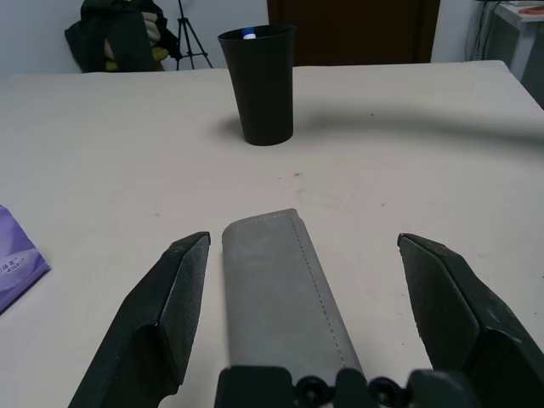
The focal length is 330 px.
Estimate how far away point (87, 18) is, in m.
1.495
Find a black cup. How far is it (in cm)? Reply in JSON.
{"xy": [259, 63], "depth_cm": 32.4}
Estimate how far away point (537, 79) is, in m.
1.250
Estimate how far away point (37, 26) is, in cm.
137.5
